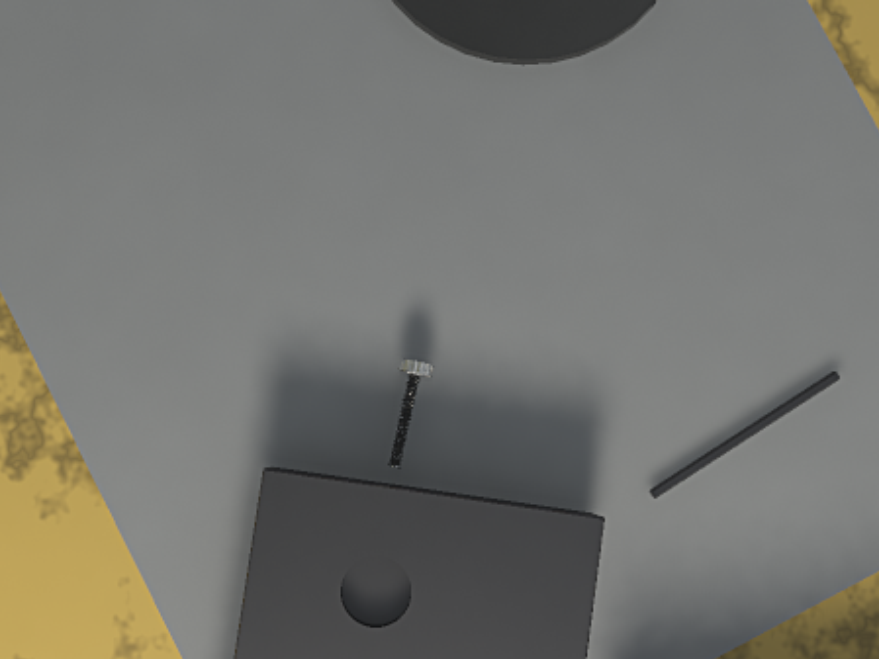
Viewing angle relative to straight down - 7°
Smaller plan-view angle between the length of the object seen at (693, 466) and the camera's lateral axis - 33°
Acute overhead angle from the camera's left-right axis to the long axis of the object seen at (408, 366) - 78°
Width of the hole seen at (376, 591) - 1.9 centimeters
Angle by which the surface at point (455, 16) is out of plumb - 90°
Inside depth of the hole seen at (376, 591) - 0.4 centimeters
